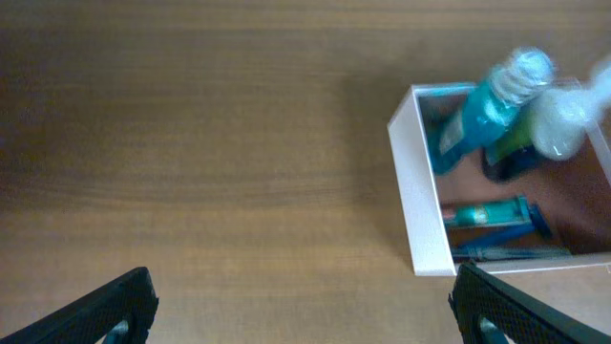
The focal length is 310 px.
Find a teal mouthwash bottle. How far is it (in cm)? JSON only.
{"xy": [520, 77], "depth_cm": 24.3}
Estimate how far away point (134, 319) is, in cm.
8.5
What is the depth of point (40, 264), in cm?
34.8
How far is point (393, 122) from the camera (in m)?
0.40
